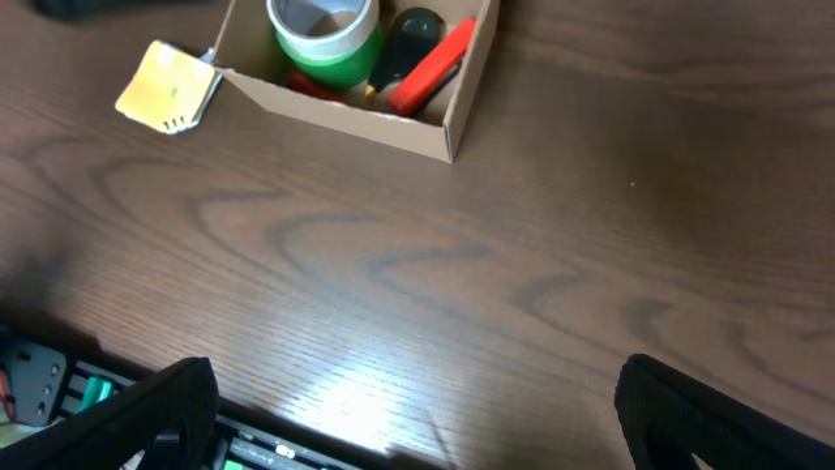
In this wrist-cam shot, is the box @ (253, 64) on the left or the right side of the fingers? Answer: left
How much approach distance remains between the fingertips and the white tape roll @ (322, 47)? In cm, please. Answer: 27.5
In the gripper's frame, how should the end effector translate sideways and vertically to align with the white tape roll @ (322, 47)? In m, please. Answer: left: 0.070; up: 0.066
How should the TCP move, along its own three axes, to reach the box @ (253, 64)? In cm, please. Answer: left: 14.0; up: 5.3; forward: 31.6
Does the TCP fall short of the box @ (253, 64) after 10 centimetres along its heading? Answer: Yes.
